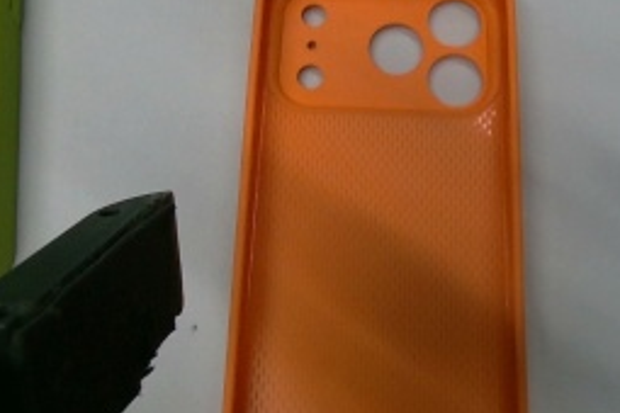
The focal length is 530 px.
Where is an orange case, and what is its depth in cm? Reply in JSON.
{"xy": [378, 370], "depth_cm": 13.7}
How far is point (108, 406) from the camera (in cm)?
6.7
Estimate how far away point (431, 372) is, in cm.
13.7
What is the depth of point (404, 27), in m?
0.159
